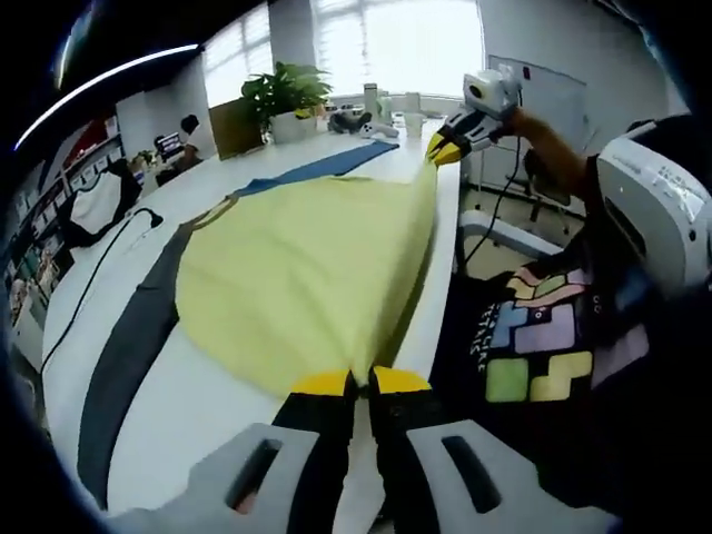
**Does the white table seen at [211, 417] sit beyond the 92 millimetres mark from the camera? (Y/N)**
Y

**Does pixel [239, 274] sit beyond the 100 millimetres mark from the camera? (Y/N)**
Y

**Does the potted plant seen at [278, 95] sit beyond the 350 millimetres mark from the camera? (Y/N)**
Y

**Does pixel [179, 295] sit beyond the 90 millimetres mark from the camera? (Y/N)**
Y

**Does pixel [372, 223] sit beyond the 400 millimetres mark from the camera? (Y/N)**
N

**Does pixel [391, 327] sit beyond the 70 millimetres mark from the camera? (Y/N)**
Y

